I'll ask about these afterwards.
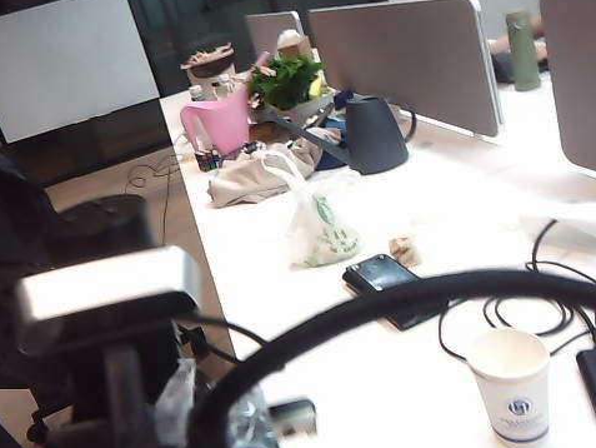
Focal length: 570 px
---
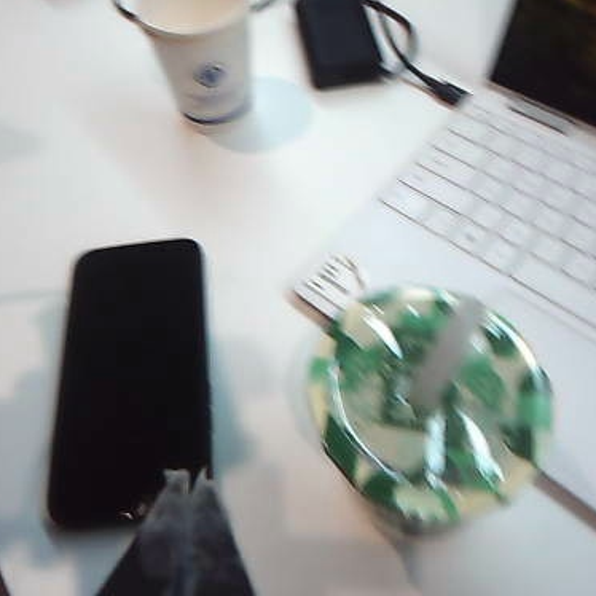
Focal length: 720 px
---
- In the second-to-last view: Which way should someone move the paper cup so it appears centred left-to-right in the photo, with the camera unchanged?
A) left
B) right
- A)
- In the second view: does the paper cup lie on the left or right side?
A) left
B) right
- A)
